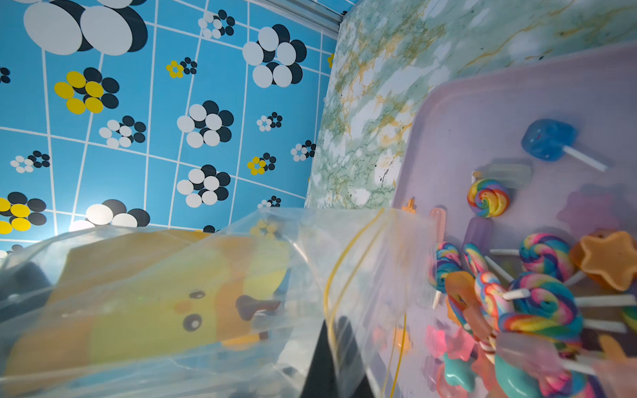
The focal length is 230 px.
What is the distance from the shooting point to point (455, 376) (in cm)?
14.8

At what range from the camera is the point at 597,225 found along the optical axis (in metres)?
0.107

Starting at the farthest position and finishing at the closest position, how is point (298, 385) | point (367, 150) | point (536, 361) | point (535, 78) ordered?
point (367, 150)
point (298, 385)
point (535, 78)
point (536, 361)

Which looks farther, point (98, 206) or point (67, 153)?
point (98, 206)

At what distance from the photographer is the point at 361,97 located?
1.230 feet

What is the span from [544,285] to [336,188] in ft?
1.061

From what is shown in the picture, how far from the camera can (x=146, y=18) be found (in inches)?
18.58

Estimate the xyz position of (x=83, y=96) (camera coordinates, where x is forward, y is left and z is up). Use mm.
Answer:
(479, 461, 188)

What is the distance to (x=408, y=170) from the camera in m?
0.235

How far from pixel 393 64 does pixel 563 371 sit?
31.3cm

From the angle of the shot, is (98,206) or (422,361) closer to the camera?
(422,361)

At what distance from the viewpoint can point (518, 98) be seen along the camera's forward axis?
14.8 centimetres

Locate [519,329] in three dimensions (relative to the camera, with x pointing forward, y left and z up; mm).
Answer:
(101, -90, -55)

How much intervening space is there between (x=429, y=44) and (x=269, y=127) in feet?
1.436

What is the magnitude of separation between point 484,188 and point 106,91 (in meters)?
0.662

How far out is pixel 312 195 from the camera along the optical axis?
1.750 ft

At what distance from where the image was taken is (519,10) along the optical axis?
158mm

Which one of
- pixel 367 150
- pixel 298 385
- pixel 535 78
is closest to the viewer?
pixel 535 78

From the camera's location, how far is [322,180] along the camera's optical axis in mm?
486

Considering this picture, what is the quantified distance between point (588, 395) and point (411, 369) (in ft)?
0.445

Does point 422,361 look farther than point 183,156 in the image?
No

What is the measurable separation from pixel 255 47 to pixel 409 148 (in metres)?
0.485

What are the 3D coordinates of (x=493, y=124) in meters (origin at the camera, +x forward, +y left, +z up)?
(0.162, -0.126, 0.050)
